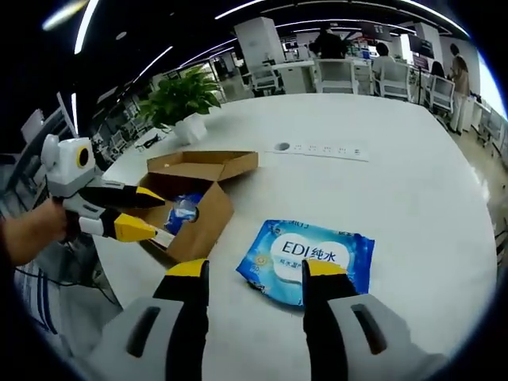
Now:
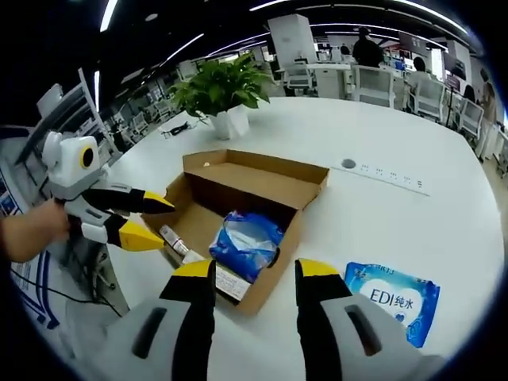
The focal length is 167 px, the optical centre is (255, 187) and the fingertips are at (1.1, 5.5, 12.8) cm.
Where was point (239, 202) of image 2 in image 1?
[187, 188]
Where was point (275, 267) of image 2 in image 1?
[197, 222]
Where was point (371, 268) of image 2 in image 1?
[284, 223]
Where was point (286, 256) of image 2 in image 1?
[218, 222]
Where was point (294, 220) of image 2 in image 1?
[211, 189]
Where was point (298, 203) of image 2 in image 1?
[217, 178]
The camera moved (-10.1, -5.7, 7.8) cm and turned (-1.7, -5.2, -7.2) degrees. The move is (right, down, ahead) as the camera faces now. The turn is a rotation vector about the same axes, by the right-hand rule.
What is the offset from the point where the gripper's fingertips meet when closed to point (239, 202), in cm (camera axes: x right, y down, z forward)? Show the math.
In image 1: (187, 188)
Lens distortion: too large to triangulate
Depth by eye ≈ 30.5 cm
Right of the camera = (x − centre x) × depth ÷ focal length = (239 − 255) × 30.5 ÷ 167 = -2.9 cm
Down from the camera = (y − centre y) × depth ÷ focal length = (202 − 187) × 30.5 ÷ 167 = 2.7 cm
Offset = (right, down, depth) − fingertips = (-2.9, 2.7, 30.5) − (1.1, 5.5, 12.8) = (-4.0, -2.8, 17.7) cm
Is that point where the fingertips would close? no
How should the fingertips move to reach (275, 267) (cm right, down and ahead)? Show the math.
In image 1: (197, 222)
Lens distortion: too large to triangulate
Depth by eye ≈ 19.3 cm
Right of the camera ≈ 2.5 cm
Down from the camera ≈ 10.1 cm
Offset = (right, down, depth) − fingertips = (2.5, 10.1, 19.3) − (1.1, 5.5, 12.8) = (1.4, 4.6, 6.5) cm
Is that point where the fingertips would close? no
